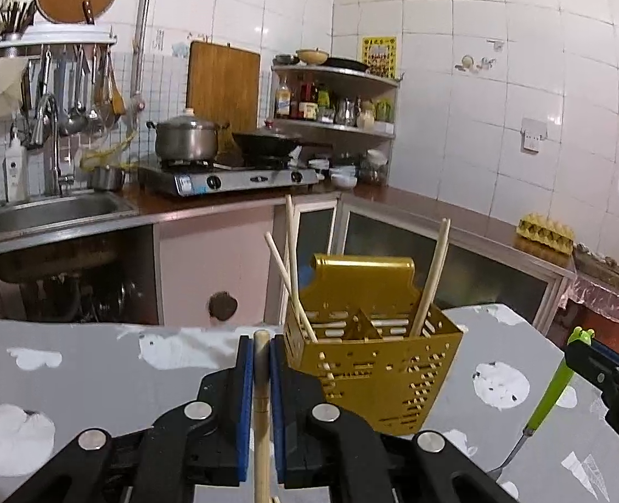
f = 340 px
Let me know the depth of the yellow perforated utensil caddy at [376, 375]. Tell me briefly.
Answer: 27.0 centimeters.
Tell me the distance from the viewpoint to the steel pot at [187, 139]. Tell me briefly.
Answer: Depth: 112.3 centimeters.
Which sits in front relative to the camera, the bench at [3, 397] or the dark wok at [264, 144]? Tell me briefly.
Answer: That would be the bench.
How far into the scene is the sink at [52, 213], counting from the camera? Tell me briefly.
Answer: I'd estimate 83.6 centimeters.
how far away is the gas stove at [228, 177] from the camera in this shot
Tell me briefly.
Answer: Looks like 116.8 centimeters.
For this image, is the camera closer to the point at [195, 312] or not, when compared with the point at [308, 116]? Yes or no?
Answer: yes
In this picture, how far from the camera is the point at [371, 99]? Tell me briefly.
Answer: I'd estimate 192.5 centimeters.
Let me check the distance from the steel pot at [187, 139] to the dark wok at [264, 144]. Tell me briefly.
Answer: 37.1 centimeters or so.
